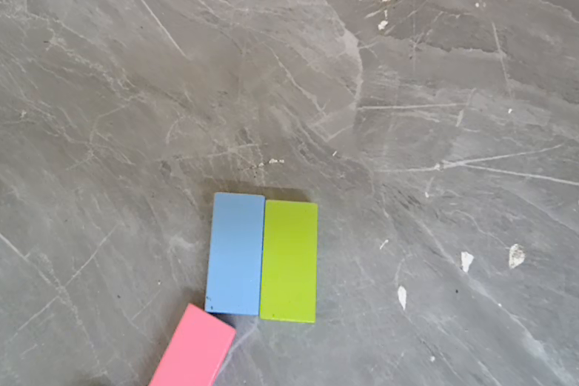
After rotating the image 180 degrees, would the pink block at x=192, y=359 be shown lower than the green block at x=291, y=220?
No.
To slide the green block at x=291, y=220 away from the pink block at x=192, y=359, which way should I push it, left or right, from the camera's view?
Right.
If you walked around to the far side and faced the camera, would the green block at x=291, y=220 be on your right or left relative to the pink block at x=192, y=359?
Left.
